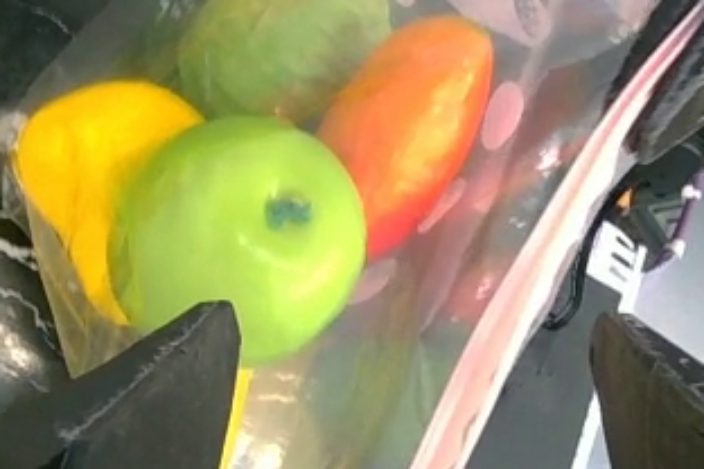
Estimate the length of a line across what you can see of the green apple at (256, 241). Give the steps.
True size ≈ 7.5 cm
Endpoints: (125, 195), (357, 276)
Apparent size = √((357 − 125)² + (276 − 195)²) = 246 px
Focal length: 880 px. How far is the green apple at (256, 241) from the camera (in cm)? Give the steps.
Depth = focal length × true size ÷ apparent size = 880 × 7.5 ÷ 246 = 26.8 cm
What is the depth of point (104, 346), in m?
0.283
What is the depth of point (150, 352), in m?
0.116
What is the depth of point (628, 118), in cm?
17.1
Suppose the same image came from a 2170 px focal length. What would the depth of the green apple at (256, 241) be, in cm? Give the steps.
Depth = focal length × true size ÷ apparent size = 2170 × 7.5 ÷ 246 = 66.2 cm
